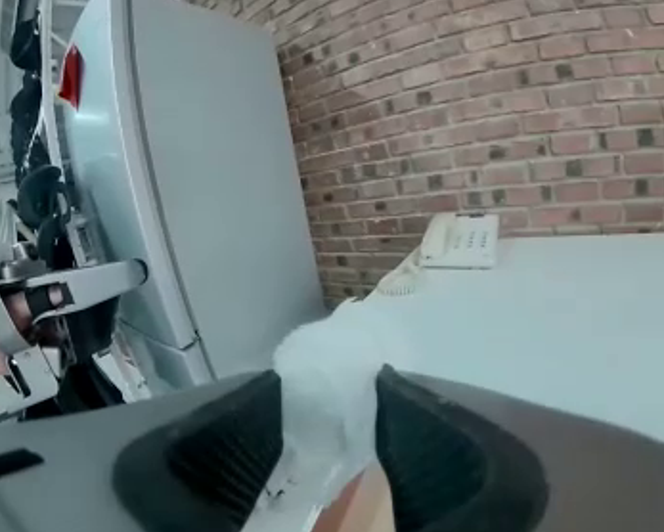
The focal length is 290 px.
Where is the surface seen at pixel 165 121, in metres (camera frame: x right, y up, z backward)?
(-0.353, 0.298, -0.515)

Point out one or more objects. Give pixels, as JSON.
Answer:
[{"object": "drawer", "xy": [339, 525]}]

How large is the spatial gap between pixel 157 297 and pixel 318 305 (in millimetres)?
582

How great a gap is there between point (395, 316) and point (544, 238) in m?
0.489

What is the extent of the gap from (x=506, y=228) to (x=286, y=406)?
770 millimetres

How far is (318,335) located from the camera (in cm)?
11.7

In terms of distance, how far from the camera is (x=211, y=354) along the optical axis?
65.1 cm

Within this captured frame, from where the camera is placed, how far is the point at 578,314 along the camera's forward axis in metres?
0.346

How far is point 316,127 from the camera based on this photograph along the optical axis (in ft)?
2.890

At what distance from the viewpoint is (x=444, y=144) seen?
0.702 metres

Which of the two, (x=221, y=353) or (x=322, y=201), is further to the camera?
(x=322, y=201)

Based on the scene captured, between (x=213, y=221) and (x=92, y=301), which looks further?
(x=213, y=221)

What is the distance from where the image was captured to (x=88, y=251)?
2.638ft

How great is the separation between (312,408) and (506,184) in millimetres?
756

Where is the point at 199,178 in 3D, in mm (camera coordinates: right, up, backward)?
(-301, 194, -604)

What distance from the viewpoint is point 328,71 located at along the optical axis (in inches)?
30.95

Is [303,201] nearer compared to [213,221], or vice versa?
[213,221]

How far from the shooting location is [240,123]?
0.692 meters
